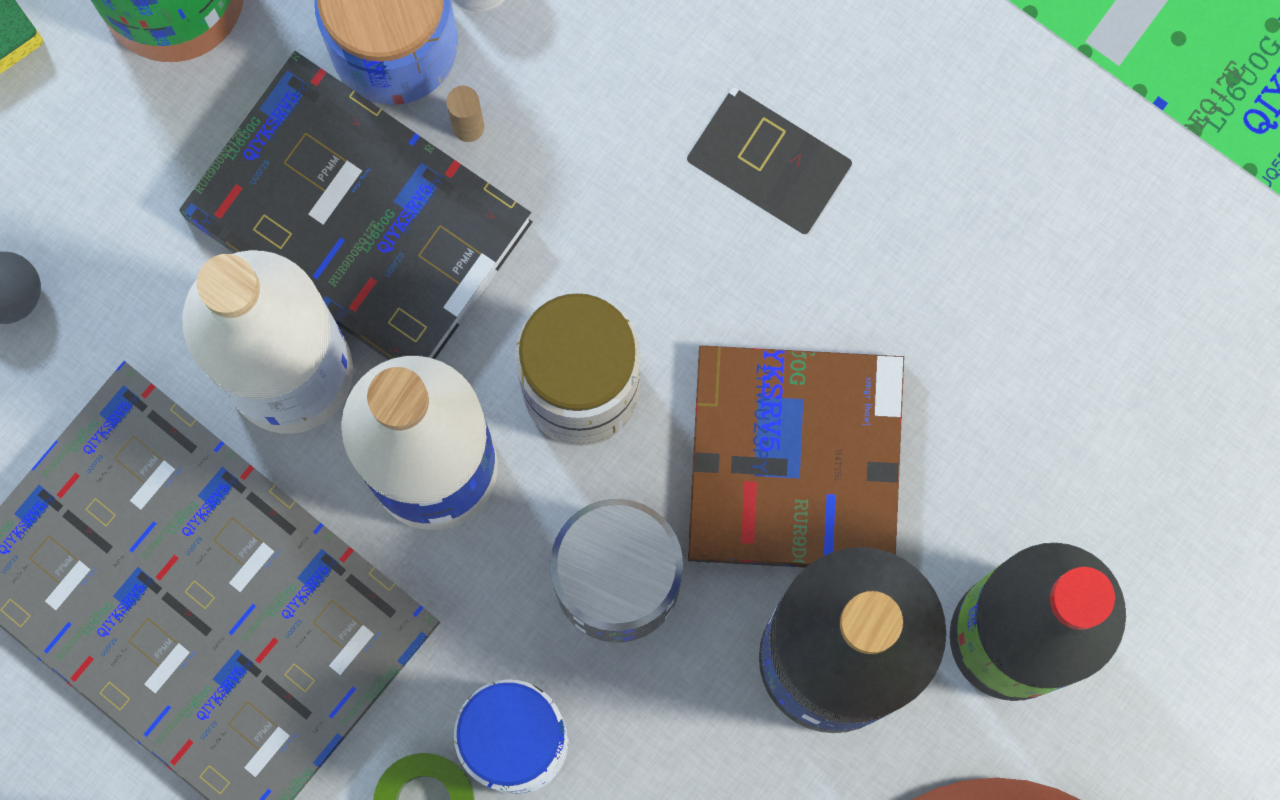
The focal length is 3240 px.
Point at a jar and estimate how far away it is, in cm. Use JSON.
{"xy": [579, 369], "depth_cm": 177.4}
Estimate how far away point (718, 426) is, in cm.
190.3
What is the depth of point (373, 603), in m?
1.891
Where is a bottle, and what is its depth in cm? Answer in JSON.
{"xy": [1038, 622], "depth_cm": 167.3}
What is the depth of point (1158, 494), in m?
1.919
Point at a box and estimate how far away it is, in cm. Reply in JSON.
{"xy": [794, 455], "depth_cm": 190.1}
